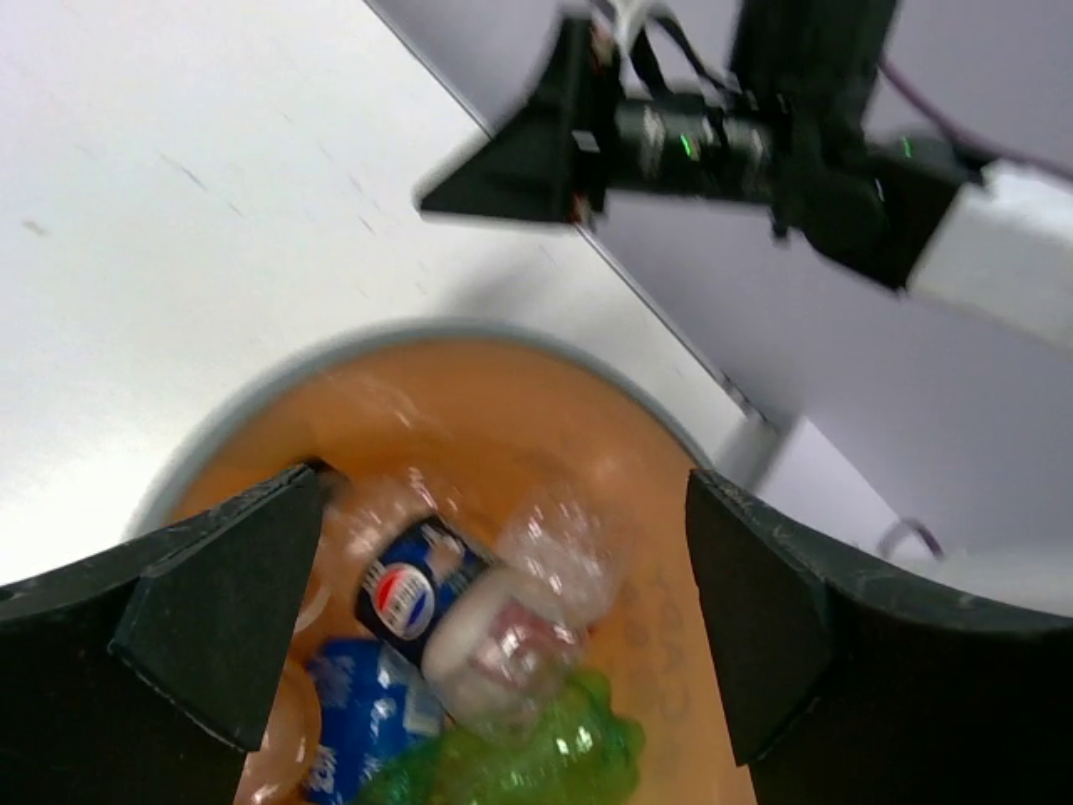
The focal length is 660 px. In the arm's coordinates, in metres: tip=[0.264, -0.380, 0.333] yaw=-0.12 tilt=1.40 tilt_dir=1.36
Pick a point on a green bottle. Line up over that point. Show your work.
Green bottle: at (579, 755)
Where the gripper would land: (268, 650)
Gap right in the picture ≈ 0.112 m
Gap up in the picture ≈ -0.055 m
Picture right, in the arm's axes = (cos(yaw), sin(yaw)) = (cos(-0.12), sin(-0.12)) = (0.993, -0.120)
Picture up, in the arm's axes = (-sin(yaw), cos(yaw)) = (0.120, 0.993)
Move = gap right · picture right + gap up · picture up = 0.112 · (0.993, -0.120) + (-0.055) · (0.120, 0.993) = (0.105, -0.068) m
Target = tip + move = (0.264, -0.380) + (0.105, -0.068) = (0.369, -0.448) m
Length of the move = √(0.105² + (-0.068)²) = 0.125 m
Lined up to begin with (within 0.02 m)? 0.125 ≥ 0.02, so no
